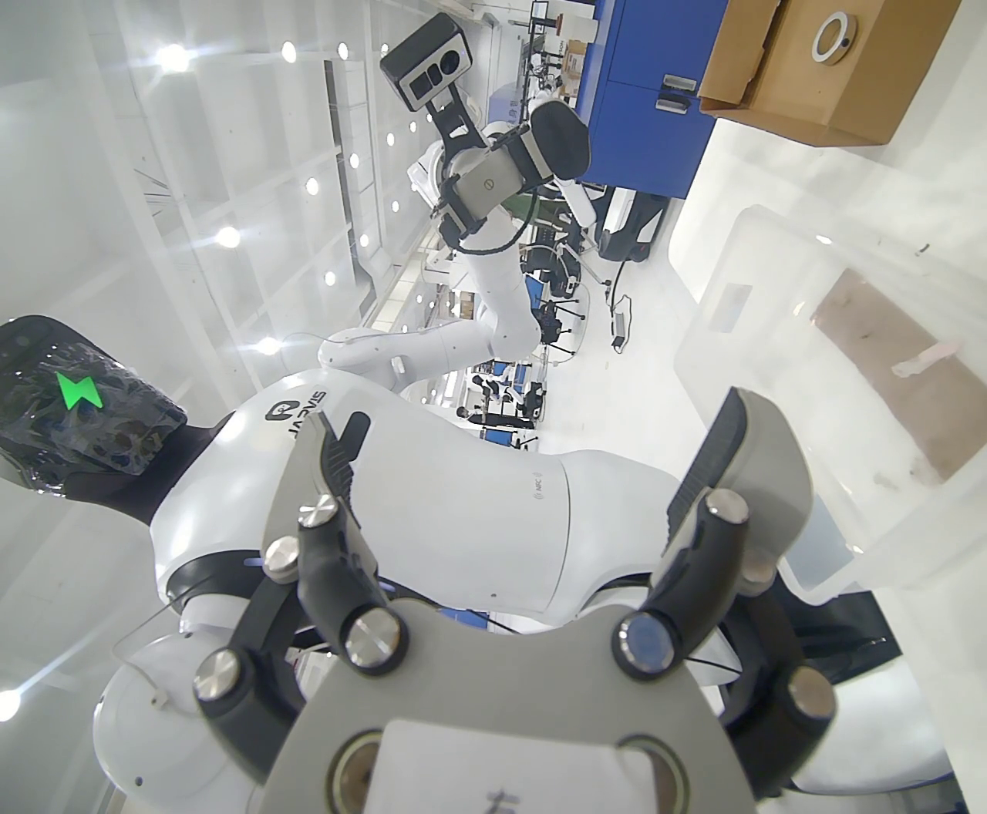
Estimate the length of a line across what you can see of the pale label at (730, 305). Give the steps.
Physical size ≈ 5.9 cm
Opposite edges: (719, 331), (739, 284)
Size in pixels = √((739 - 719)² + (331 - 284)²) = 51 px
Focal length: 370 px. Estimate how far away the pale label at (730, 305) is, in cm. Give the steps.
Depth = focal length × physical size / size in pixels = 370 × 5.9 / 51 = 42.8 cm
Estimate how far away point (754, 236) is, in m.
0.38
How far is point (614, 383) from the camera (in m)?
2.65
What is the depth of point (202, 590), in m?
0.31
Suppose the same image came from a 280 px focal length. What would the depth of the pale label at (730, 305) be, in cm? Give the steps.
Depth = focal length × physical size / size in pixels = 280 × 5.9 / 51 = 32.4 cm
